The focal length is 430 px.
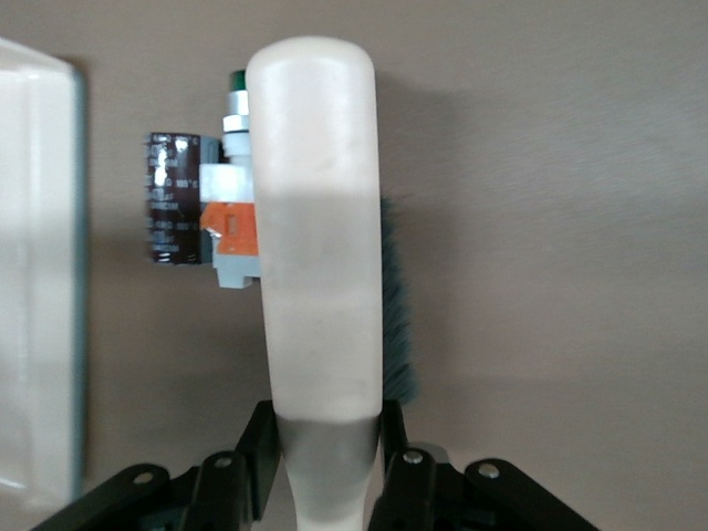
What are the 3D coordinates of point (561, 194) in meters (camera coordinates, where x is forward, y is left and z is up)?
(0.162, -0.078, 0.028)

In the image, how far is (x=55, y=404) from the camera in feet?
0.68

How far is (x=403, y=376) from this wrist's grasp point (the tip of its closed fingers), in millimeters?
39

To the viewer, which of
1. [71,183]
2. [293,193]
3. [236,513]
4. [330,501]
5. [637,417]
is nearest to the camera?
[236,513]

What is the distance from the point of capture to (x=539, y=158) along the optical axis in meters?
0.16

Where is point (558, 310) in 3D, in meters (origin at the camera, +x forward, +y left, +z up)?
(0.169, -0.080, -0.017)

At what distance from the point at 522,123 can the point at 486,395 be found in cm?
11.0

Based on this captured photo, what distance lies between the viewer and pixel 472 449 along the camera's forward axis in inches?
7.26

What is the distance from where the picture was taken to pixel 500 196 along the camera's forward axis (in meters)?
0.17

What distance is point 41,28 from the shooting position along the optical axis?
18.5 centimetres

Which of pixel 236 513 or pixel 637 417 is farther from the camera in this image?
pixel 637 417

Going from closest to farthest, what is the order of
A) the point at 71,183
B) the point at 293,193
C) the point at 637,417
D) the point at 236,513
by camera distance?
the point at 236,513 < the point at 293,193 < the point at 637,417 < the point at 71,183

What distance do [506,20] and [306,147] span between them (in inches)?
3.83

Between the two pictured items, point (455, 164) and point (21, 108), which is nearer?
point (455, 164)

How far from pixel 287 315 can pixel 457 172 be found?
8.8cm

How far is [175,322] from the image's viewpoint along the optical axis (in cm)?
19.8

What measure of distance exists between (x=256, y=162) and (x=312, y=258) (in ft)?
0.11

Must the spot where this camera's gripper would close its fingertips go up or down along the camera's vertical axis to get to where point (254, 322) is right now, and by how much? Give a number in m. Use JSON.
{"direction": "up", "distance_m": 0.035}

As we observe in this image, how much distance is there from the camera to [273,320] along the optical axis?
0.13m

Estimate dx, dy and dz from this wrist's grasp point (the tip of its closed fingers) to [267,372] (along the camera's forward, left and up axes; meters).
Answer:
(0.031, 0.030, 0.012)

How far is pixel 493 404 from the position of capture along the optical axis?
0.18m

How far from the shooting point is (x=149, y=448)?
0.21 meters

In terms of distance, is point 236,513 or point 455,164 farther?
point 455,164

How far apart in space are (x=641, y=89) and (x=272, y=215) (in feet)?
0.45

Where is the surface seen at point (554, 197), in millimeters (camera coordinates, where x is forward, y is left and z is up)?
(163, -76, 27)

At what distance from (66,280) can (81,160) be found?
0.06m

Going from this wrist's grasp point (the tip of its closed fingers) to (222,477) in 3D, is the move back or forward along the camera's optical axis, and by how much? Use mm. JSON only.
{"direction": "back", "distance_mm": 55}
